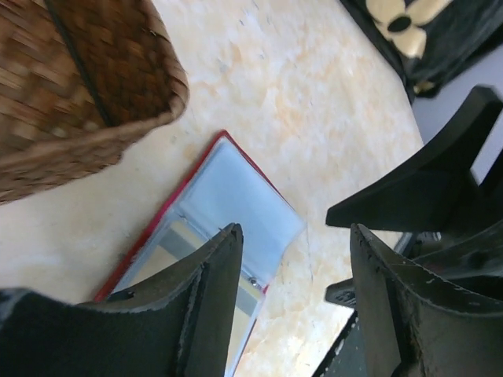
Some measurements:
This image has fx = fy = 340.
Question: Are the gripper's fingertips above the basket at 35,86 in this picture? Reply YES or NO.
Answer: NO

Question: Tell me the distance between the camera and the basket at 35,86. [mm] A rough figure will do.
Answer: 172

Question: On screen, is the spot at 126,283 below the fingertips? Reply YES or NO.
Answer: YES

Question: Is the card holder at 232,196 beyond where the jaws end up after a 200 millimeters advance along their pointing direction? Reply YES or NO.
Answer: NO

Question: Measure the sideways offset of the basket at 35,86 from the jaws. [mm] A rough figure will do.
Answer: 133 to the left

